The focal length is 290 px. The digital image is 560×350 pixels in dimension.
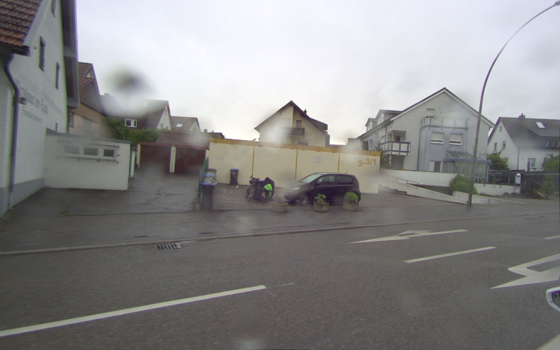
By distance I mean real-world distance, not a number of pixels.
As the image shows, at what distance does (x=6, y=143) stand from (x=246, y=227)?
697 centimetres

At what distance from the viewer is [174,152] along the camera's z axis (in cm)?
2506

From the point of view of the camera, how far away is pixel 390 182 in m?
25.4

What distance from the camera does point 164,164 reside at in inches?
984

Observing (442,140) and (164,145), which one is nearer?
(164,145)

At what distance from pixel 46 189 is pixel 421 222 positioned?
14627 mm

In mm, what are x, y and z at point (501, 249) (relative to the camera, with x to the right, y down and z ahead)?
(4852, 1534, 6348)

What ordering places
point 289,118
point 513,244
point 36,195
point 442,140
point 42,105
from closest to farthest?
point 513,244
point 36,195
point 42,105
point 442,140
point 289,118

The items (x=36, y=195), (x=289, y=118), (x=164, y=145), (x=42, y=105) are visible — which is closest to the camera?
(x=36, y=195)

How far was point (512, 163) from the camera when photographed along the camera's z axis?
41711 mm

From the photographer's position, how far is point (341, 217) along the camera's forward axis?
10302 millimetres

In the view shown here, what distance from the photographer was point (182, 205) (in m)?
10.7

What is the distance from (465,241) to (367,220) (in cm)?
322

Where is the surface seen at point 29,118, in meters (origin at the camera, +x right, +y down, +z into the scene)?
(-8.71, -1.94, 9.91)

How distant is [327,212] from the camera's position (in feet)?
36.1

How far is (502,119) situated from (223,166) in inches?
1845

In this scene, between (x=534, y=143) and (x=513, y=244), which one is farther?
(x=534, y=143)

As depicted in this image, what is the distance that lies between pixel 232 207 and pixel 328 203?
186 inches

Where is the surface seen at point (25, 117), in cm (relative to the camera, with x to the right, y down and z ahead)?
(-845, -188, 945)

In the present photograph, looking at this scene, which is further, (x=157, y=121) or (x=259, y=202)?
(x=157, y=121)

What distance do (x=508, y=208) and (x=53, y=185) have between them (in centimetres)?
2204

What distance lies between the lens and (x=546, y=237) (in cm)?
791

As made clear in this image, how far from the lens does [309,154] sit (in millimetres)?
20084
